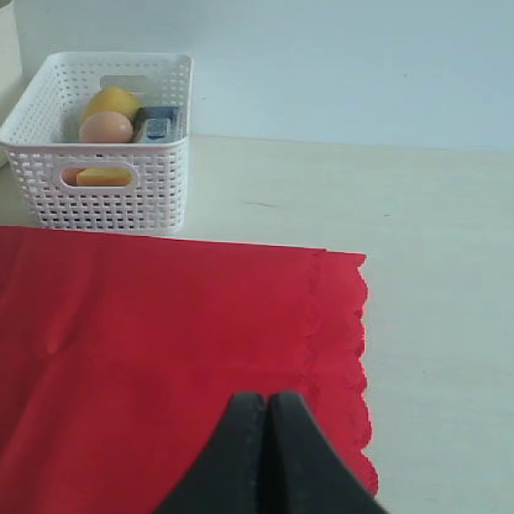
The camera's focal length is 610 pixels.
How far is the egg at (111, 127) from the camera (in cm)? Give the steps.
Physical size: about 4.9 cm
Edges: (80, 127), (131, 127)
Size in pixels = 131 - 80 = 51 px
Distance = focal length * physical size / size in pixels = 610 * 4.9 / 51 = 58.6 cm
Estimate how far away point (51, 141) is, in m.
0.602
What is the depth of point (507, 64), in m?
0.609
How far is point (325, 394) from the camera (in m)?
0.386
